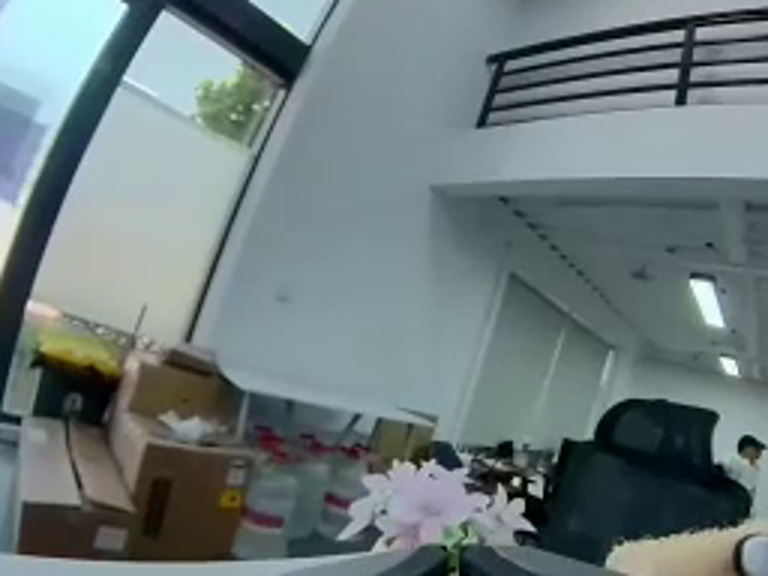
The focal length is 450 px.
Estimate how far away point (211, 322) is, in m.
2.266
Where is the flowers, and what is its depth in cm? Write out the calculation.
Pixel: (439, 505)
Edges: (350, 512), (505, 499)
Span in pixels = √((505 - 350)² + (512 - 499)²) = 156 px
Physical span ≈ 17.7 cm
Depth = focal length · physical span / span in pixels = 450 · 17.7 / 156 = 51.1 cm
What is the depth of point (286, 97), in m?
2.563
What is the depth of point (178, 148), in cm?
221.2
